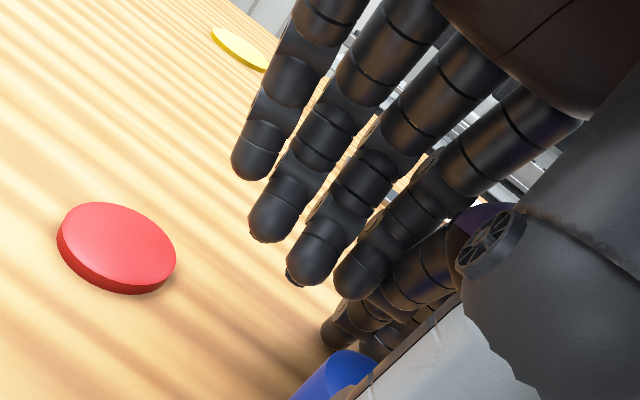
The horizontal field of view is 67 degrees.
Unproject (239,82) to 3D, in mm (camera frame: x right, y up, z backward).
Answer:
(-113, 165, -680)

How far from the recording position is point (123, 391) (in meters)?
0.22

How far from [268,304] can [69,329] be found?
134 mm

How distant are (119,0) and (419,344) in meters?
0.67

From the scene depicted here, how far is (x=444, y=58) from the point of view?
21.0 centimetres

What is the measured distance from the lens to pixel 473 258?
3.69 inches

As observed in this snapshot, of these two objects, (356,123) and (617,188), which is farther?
(356,123)

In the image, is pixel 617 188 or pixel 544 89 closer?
pixel 617 188

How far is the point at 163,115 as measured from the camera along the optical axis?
45.3 cm

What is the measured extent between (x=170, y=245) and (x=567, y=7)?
9.53 inches

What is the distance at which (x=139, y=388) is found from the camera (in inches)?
8.73

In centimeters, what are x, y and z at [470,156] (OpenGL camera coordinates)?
(7.0, 2.0, -22.3)

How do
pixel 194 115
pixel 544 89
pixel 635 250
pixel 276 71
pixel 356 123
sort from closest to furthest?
1. pixel 635 250
2. pixel 544 89
3. pixel 276 71
4. pixel 356 123
5. pixel 194 115

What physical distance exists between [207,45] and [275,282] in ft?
1.61

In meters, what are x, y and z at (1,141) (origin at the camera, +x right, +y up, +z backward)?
(-0.192, 0.035, -0.291)

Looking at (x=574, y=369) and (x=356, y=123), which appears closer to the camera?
(x=574, y=369)

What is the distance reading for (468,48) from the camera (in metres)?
0.20

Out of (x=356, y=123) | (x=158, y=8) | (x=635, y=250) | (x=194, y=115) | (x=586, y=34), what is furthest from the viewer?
(x=158, y=8)

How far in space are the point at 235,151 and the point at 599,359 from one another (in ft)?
0.60

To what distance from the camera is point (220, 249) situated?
1.130 feet

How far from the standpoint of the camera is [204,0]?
956 mm

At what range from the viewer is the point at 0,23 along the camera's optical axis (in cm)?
39.8
